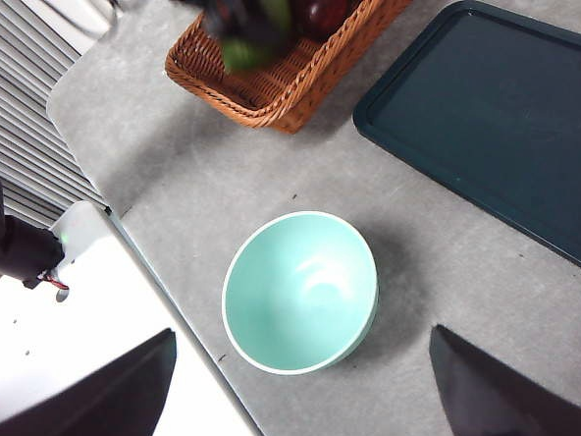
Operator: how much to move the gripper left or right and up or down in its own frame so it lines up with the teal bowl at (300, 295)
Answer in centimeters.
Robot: left 0.3 cm / down 10.9 cm
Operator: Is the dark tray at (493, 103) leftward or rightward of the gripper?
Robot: right
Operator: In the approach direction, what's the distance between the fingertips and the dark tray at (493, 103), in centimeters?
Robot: around 27.9 cm
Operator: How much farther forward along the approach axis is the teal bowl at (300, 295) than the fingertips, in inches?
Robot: around 8.7 in
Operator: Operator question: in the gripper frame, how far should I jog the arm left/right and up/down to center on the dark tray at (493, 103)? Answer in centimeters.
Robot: right 15.7 cm / up 4.0 cm
